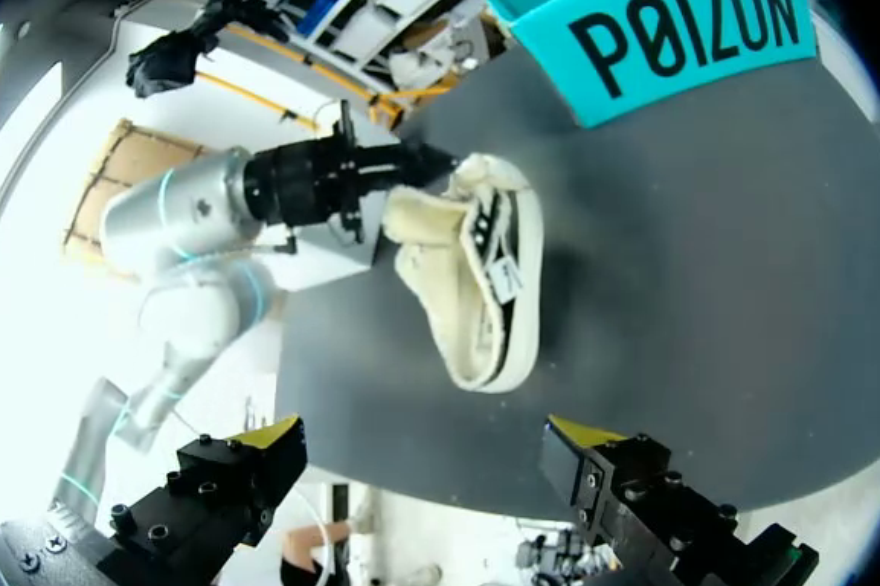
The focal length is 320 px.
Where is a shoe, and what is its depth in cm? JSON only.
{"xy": [472, 252], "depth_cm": 24.1}
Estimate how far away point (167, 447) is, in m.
1.029
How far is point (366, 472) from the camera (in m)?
0.417
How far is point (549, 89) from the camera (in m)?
0.338
